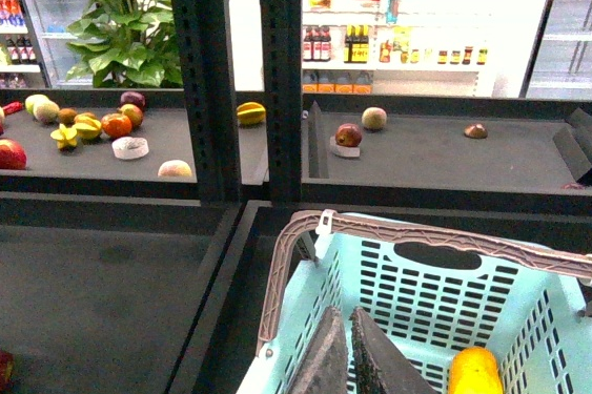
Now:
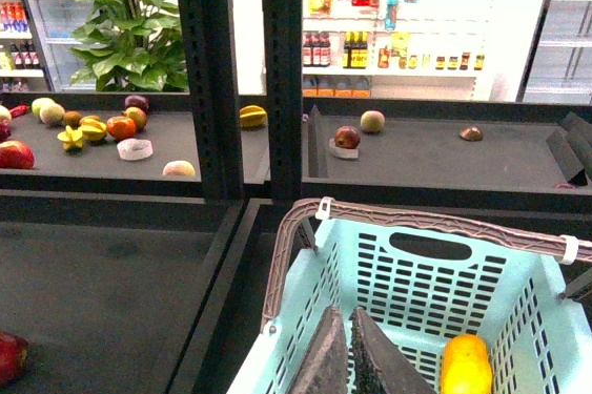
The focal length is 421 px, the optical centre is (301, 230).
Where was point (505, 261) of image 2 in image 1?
[517, 271]
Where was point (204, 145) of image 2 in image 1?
[200, 145]
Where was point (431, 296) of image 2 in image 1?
[438, 307]
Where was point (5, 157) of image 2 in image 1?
out of view
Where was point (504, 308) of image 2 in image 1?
[515, 321]
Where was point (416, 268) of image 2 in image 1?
[422, 278]
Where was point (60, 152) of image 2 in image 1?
[53, 151]
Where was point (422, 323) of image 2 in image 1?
[427, 334]
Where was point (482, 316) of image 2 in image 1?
[491, 328]
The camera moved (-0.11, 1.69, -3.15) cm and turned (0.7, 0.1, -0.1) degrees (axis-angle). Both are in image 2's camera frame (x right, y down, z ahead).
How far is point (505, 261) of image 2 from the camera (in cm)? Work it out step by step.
In image 1: (517, 271)
Lens distortion: small
With the camera's turn undone = (517, 271) rotated by (-0.7, -0.1, 0.1) degrees = (516, 277)
Disparity in y = 277 - 261 = 16 px
Pixels from centre = 277 - 230 = 47 px
Depth = (focal length · move down - pixels from centre · move ahead) / disparity = (421 · 1.69 - 47 · (-3.15)) / 16 = (711.49 - (-148.05)) / 16 = 859.54 / 16 = 53.7 cm
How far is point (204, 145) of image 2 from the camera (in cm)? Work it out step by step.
In image 1: (200, 145)
Lens distortion: small
With the camera's turn undone = (200, 145) rotated by (-0.7, -0.1, 0.1) degrees = (200, 150)
Disparity in y = 150 - 145 = 5 px, too small to triangulate
Depth ≈ 82.0 cm
